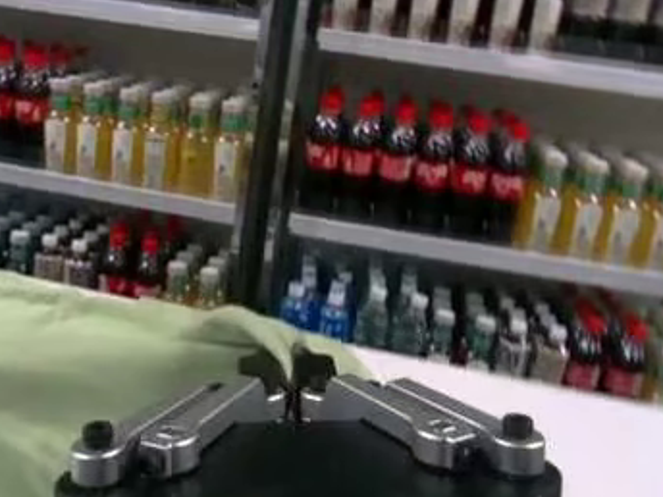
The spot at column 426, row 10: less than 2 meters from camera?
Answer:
Yes.
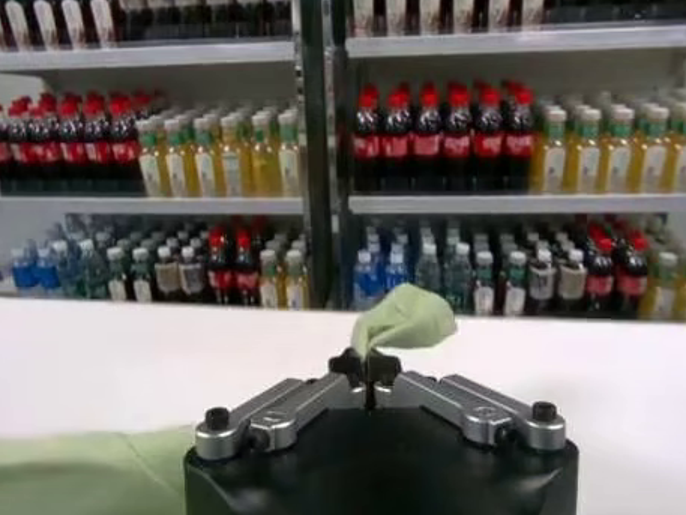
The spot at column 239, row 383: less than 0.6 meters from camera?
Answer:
Yes.
